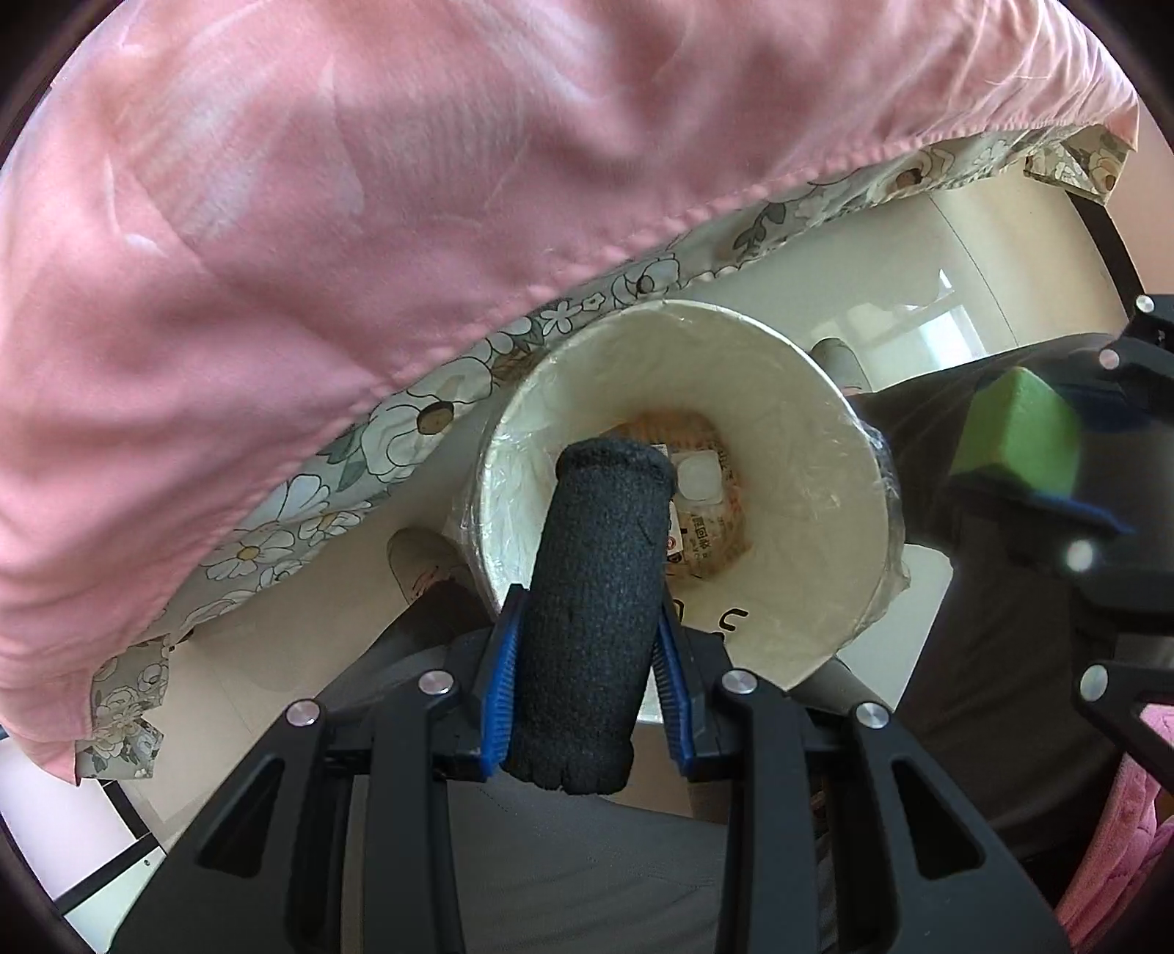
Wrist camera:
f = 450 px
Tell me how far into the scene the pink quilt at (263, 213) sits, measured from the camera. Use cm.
6.2 cm, roughly.
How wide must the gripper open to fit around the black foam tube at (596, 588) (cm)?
3.0 cm wide.
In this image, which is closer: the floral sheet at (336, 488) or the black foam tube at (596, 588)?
Pretty sure it's the black foam tube.
